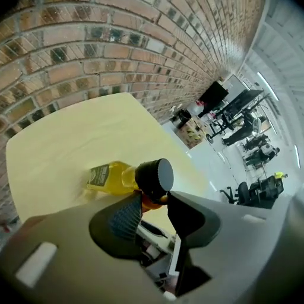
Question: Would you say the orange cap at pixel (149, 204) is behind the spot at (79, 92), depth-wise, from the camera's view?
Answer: Nope.

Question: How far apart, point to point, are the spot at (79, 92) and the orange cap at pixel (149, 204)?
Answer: 16.7 inches.

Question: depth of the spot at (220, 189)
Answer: 58.1 inches.

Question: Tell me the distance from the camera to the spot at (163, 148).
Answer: 13.5 inches.

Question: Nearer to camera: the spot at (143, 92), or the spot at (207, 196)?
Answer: The spot at (143, 92).

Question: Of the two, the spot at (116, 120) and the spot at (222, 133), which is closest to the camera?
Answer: The spot at (116, 120).

